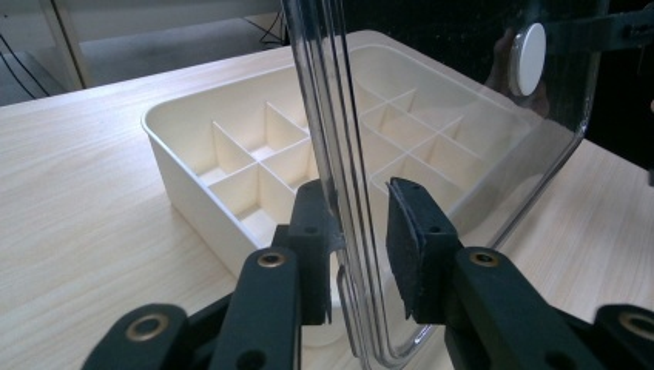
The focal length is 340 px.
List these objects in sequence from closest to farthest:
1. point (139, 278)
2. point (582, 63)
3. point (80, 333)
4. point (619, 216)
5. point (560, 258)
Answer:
point (80, 333) < point (139, 278) < point (582, 63) < point (560, 258) < point (619, 216)

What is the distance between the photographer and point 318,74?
2.90 inches

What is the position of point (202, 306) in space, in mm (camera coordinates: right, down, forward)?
(-82, 80, 220)

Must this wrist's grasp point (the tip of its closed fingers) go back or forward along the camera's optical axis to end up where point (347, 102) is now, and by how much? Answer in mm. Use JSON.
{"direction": "back", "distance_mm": 35}

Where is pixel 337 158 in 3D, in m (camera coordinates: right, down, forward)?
(0.002, -0.006, 0.080)

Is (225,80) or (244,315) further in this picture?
(225,80)

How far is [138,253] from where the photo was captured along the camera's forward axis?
237mm

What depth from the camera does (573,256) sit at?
315 millimetres

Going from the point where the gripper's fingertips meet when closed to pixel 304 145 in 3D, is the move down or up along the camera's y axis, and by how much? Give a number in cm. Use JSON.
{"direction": "up", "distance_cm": 4.1}

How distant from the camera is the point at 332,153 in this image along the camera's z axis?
0.079m

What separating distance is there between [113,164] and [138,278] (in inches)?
4.72

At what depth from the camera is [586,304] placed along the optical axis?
27.9cm

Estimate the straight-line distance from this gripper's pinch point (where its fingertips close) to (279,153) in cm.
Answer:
16.4

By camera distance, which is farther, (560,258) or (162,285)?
(560,258)

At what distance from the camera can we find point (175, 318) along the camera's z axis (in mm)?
57

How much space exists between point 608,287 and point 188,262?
0.356 m

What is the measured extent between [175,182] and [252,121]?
10.5cm

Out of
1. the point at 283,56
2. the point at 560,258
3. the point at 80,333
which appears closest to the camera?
the point at 80,333

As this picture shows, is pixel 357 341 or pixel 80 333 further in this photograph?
pixel 80 333

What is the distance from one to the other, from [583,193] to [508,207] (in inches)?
9.28

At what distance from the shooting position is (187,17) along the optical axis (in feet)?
3.394

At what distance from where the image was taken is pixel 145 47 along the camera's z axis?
1.710m

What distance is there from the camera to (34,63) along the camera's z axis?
55.44 inches

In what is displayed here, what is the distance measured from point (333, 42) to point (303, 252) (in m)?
0.047

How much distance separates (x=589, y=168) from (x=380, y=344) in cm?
47.1

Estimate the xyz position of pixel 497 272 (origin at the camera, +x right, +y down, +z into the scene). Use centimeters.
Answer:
(3.4, 1.8, 6.7)

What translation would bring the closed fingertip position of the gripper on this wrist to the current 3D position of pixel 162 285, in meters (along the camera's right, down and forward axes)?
(-0.120, 0.060, 0.111)
